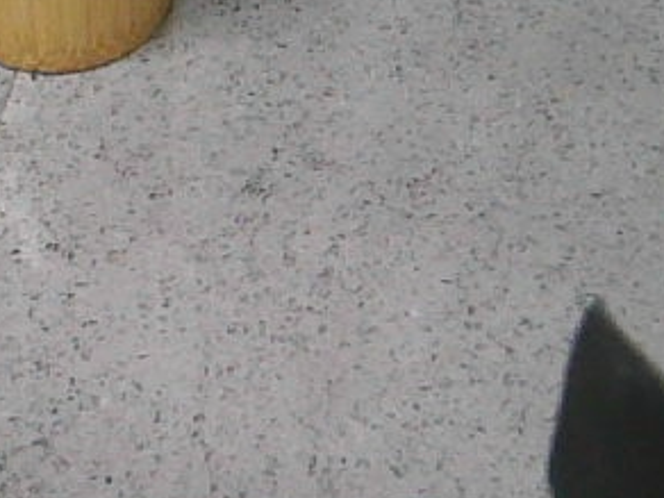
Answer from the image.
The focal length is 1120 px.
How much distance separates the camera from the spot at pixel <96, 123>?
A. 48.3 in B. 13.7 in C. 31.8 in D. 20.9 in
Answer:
B
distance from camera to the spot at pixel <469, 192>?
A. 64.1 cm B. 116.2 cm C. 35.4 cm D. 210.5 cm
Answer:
C
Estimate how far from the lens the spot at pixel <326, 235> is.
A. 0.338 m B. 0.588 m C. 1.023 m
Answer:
A
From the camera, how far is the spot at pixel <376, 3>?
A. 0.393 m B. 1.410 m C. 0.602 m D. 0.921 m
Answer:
A
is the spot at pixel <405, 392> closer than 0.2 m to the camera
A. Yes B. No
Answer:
B
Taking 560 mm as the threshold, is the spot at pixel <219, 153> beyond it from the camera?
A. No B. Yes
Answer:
A
